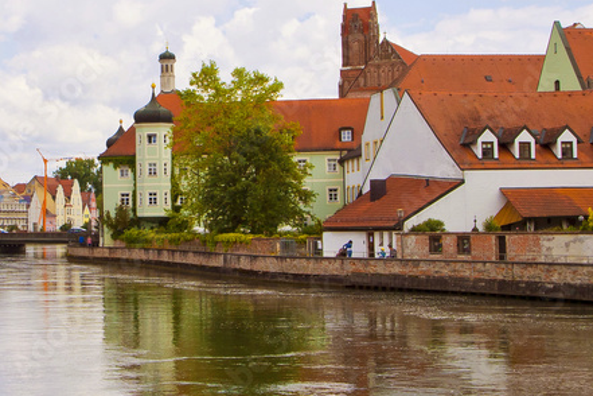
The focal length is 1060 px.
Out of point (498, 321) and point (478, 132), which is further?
point (478, 132)

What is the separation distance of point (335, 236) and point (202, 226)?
17.6 meters

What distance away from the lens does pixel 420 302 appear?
38.6 meters

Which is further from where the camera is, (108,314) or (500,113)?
(500,113)

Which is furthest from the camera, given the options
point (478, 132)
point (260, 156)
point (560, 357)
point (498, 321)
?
point (260, 156)

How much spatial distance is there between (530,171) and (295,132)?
19.7 meters

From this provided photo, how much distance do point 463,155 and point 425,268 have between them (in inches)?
399

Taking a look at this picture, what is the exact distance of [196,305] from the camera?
38184mm

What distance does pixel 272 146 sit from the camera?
6214 centimetres

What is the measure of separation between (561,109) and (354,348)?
113ft

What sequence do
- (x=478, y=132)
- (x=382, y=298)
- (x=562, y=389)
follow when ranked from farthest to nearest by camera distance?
(x=478, y=132) → (x=382, y=298) → (x=562, y=389)

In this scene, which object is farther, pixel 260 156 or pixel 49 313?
pixel 260 156

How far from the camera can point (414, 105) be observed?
55.0 m

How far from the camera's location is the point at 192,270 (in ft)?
204

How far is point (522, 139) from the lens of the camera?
52549 mm

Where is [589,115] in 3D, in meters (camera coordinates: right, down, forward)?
(14.73, -4.27, 56.05)

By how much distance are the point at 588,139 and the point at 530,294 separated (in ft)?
61.0

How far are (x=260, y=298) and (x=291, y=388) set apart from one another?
74.6 ft

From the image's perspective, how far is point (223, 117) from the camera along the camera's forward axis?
6642 cm

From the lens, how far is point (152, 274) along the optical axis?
6341cm

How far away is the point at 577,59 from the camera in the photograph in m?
68.7

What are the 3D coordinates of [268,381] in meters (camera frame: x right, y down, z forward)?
(-0.54, 3.31, 19.56)

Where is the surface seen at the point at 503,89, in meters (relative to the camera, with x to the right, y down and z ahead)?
(14.37, -7.65, 76.47)
